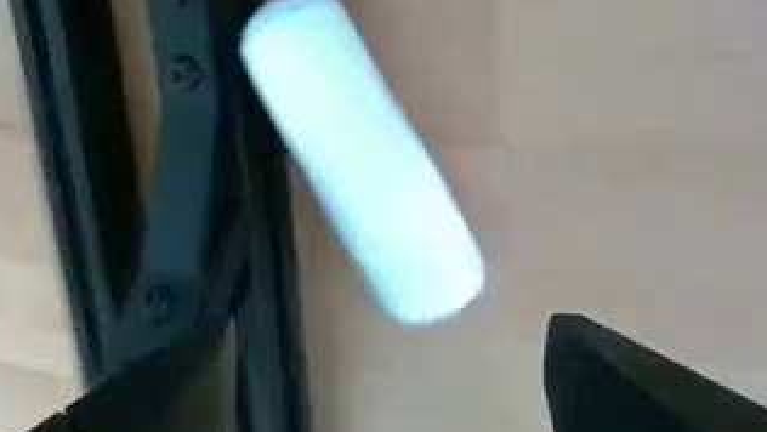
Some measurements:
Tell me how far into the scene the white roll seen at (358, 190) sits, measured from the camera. 179 mm
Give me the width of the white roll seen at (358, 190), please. 28 mm
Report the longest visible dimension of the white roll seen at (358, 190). 82 mm
